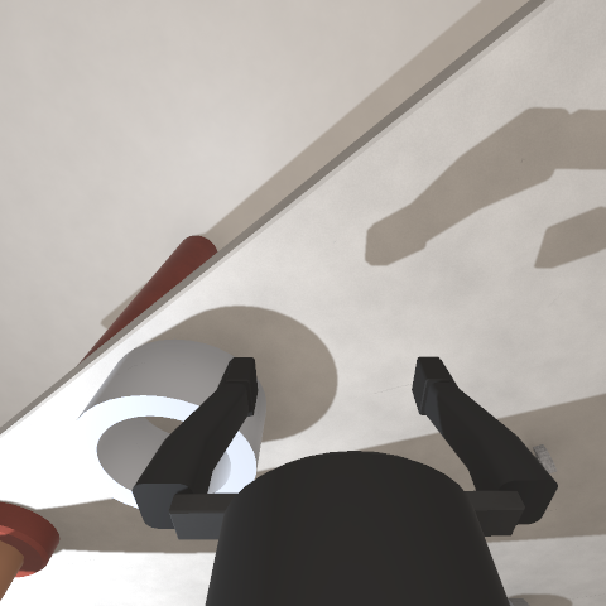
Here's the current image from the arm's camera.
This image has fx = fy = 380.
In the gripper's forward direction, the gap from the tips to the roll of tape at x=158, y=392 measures 1.7 centimeters.
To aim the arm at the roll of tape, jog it 9.0 centimeters left and 2.6 centimeters down.
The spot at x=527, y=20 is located 16.5 centimeters from the end effector's fingertips.
